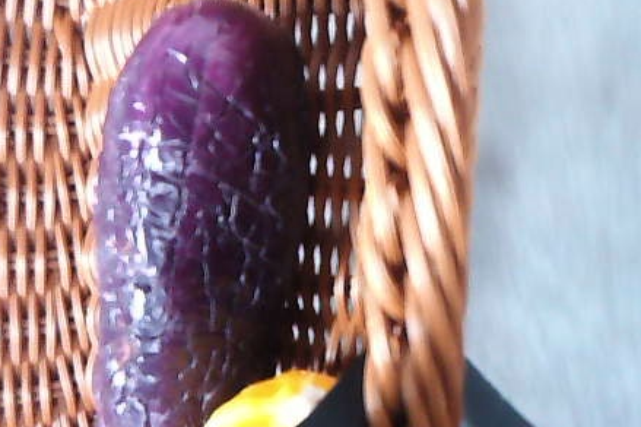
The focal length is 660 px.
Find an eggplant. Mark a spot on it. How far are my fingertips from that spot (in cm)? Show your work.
Where the fingertips would meet: at (419, 353), depth ≈ 13.4 cm
Eggplant: at (197, 230), depth ≈ 15.3 cm
Ahead = object depth − fingertip depth = 15.3 − 13.4 = 1.9 cm
Right of the fingertips ≈ -5.1 cm
Down from the fingertips ≈ -2.5 cm
Total distance = √(ahead² + right² + down²) = √(1.9² + (-5.1)² + (-2.5)²) = 6.0 cm
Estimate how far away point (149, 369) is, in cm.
15.6
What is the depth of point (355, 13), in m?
0.17
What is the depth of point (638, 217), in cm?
24.8
